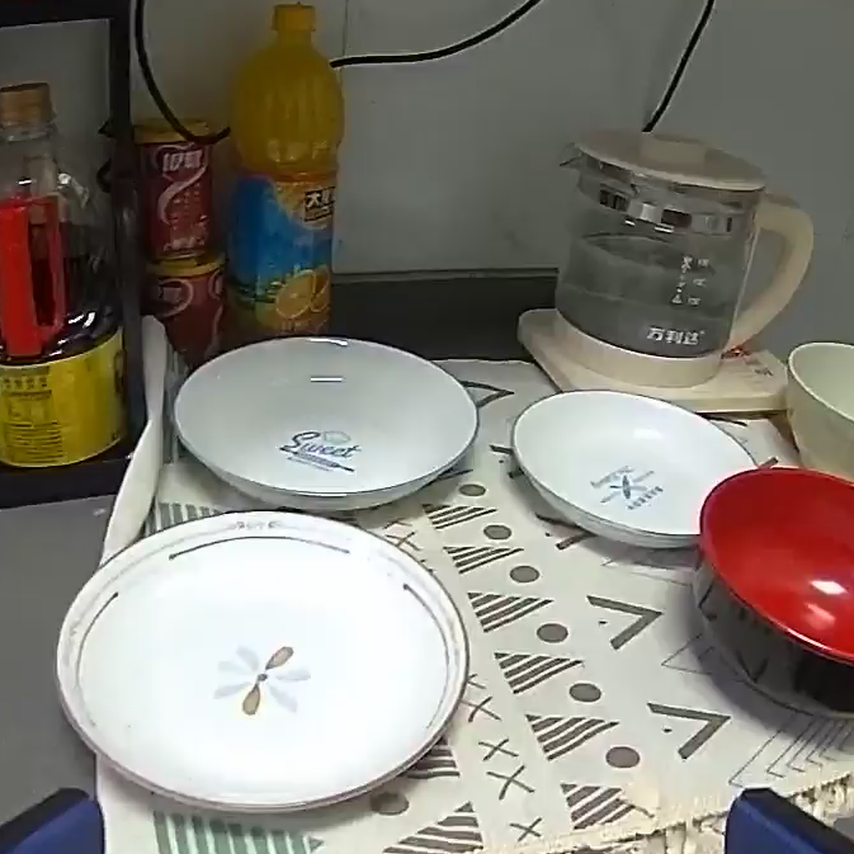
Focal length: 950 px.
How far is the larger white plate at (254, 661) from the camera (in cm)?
46.9
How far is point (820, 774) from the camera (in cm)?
47.7
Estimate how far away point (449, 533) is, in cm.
59.4
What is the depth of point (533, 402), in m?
0.728
